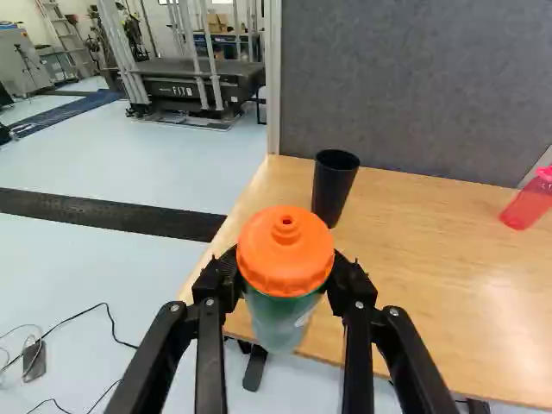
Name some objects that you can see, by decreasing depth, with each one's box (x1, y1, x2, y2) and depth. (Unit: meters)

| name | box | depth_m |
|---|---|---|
| metal ladder | [35, 0, 95, 78] | 4.766 |
| cardboard box | [207, 13, 228, 34] | 4.172 |
| black treadmill | [135, 58, 266, 119] | 2.527 |
| gray partition panel | [280, 0, 552, 187] | 0.543 |
| black cup | [311, 149, 360, 229] | 0.381 |

